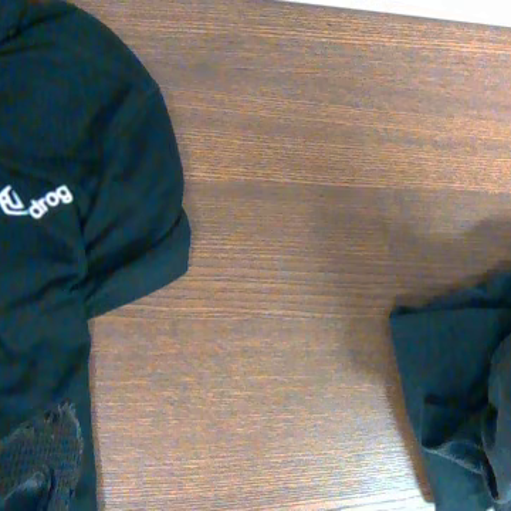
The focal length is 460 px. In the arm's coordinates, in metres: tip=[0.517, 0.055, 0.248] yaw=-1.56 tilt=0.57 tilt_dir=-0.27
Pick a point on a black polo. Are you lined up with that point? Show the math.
Black polo: at (19, 224)
Spot straight below the gripper: (244, 331)
Gap right in the picture ≈ -0.151 m
Gap up in the picture ≈ 0.072 m
Picture right, in the arm's axes = (cos(yaw), sin(yaw)) = (cos(-1.56), sin(-1.56)) = (0.011, -1.000)
Picture up, in the arm's axes = (-sin(yaw), cos(yaw)) = (1.000, 0.011)
Move = gap right × picture right + gap up × picture up = -0.151 × (0.011, -1.000) + 0.072 × (1.000, 0.011) = (0.070, 0.152) m
Target = tip + move = (0.517, 0.055) + (0.070, 0.152) = (0.587, 0.207) m
Length of the move = √(0.070² + 0.152²) = 0.167 m
Lined up (within 0.02 m)? 0.167 ≥ 0.02, so no
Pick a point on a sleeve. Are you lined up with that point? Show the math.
Sleeve: at (136, 229)
Spot straight below the gripper: (244, 331)
Gap right in the picture ≈ -0.076 m
Gap up in the picture ≈ 0.072 m
Picture right, in the arm's axes = (cos(yaw), sin(yaw)) = (cos(-1.56), sin(-1.56)) = (0.011, -1.000)
Picture up, in the arm's axes = (-sin(yaw), cos(yaw)) = (1.000, 0.011)
Move = gap right × picture right + gap up × picture up = -0.076 × (0.011, -1.000) + 0.072 × (1.000, 0.011) = (0.071, 0.077) m
Target = tip + move = (0.517, 0.055) + (0.071, 0.077) = (0.588, 0.132) m
Length of the move = √(0.071² + 0.077²) = 0.105 m
Lined up (within 0.02 m)? 0.105 ≥ 0.02, so no
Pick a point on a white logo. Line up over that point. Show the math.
White logo: at (57, 198)
Spot straight below the gripper: (244, 331)
Gap right in the picture ≈ -0.128 m
Gap up in the picture ≈ 0.090 m
Picture right, in the arm's axes = (cos(yaw), sin(yaw)) = (cos(-1.56), sin(-1.56)) = (0.011, -1.000)
Picture up, in the arm's axes = (-sin(yaw), cos(yaw)) = (1.000, 0.011)
Move = gap right × picture right + gap up × picture up = -0.128 × (0.011, -1.000) + 0.090 × (1.000, 0.011) = (0.089, 0.129) m
Target = tip + move = (0.517, 0.055) + (0.089, 0.129) = (0.606, 0.184) m
Length of the move = √(0.089² + 0.129²) = 0.157 m
Lined up before the move (within 0.02 m)? 0.157 ≥ 0.02, so no
